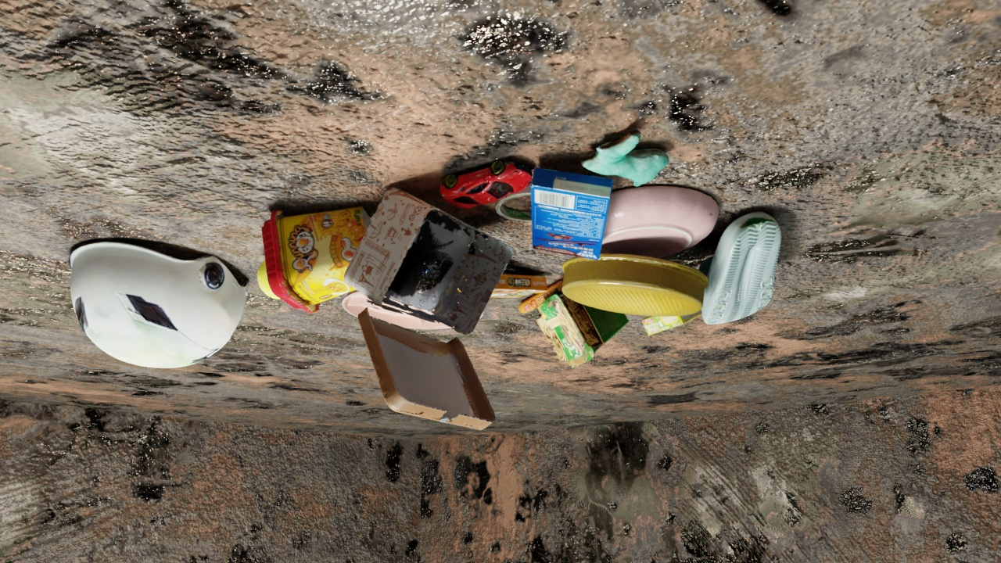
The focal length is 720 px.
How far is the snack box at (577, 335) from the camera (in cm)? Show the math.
Endpoints: (623, 314), (571, 367)
Physical span ≈ 12.2 cm
Apparent span = √((623 − 571)² + (367 − 314)²) = 74 px
Depth = focal length × physical span ÷ apparent span = 720 × 12.2 ÷ 74 = 118.7 cm
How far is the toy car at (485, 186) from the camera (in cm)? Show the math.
Endpoints: (442, 198), (528, 171)
Physical span ≈ 9.9 cm
Apparent span = √((528 − 442)² + (198 − 171)²) = 90 px
Depth = focal length × physical span ÷ apparent span = 720 × 9.9 ÷ 90 = 79.2 cm
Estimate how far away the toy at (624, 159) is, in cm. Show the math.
Endpoints: (581, 164), (668, 159)
Physical span ≈ 9.0 cm
Apparent span = √((668 − 581)² + (164 − 159)²) = 87 px
Depth = focal length × physical span ÷ apparent span = 720 × 9.0 ÷ 87 = 74.5 cm
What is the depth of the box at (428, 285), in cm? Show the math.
Endpoints: (427, 203), (428, 419)
Physical span ≈ 25.5 cm
Apparent span = √((428 − 427)² + (419 − 203)²) = 216 px
Depth = focal length × physical span ÷ apparent span = 720 × 25.5 ÷ 216 = 85.0 cm
